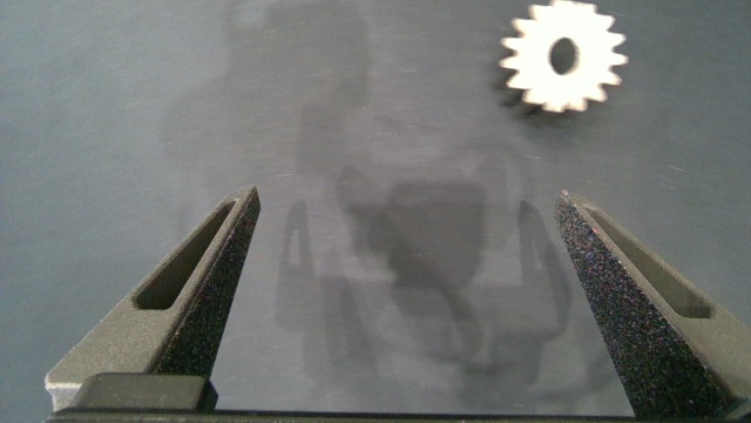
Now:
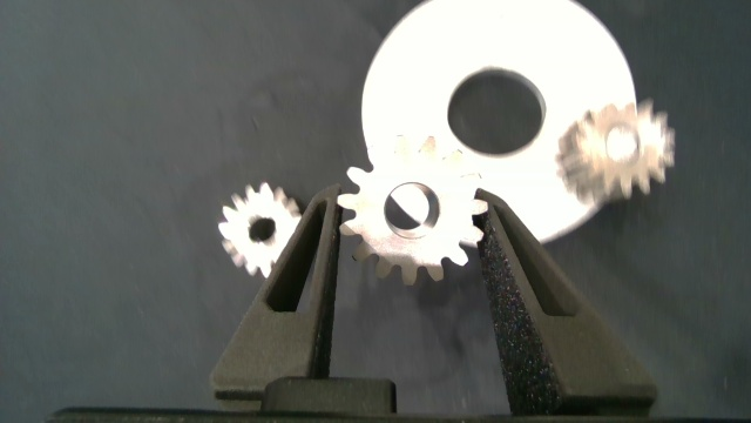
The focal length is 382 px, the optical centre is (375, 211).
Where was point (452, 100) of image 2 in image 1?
out of view
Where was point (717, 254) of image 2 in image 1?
out of view
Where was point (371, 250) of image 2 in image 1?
moved
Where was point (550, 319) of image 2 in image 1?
on the gripper
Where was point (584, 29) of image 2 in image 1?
out of view
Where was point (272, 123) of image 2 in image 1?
out of view
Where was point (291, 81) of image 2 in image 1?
out of view
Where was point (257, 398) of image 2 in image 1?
on the gripper
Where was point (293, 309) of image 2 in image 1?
on the gripper
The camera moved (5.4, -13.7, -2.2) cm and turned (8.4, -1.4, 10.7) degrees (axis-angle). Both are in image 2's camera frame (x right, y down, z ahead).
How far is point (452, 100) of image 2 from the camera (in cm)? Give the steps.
In image 1: out of view, so can't triangulate
Estimated depth ≈ 20.8 cm
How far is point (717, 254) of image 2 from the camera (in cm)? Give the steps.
In image 1: out of view, so can't triangulate
Estimated depth ≈ 19.2 cm
